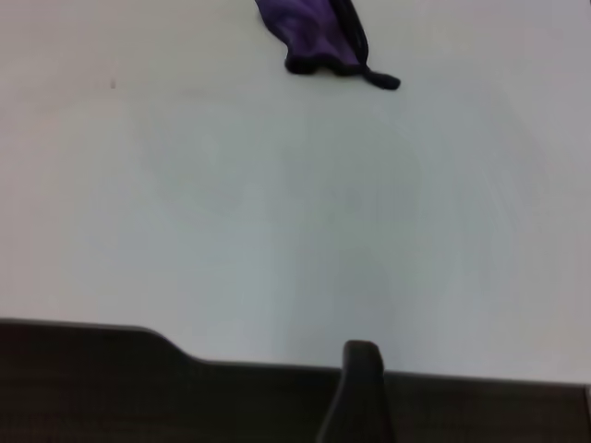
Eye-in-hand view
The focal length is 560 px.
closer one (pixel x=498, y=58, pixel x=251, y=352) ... Pixel x=251, y=352
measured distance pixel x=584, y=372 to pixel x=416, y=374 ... 0.143 meters
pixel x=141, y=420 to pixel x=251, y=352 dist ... 0.098 meters
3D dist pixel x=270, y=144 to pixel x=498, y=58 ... 0.266 meters
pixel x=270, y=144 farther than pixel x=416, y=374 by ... 0.080 meters
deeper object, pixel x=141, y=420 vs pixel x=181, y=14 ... Pixel x=181, y=14
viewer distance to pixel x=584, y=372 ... 0.474 meters
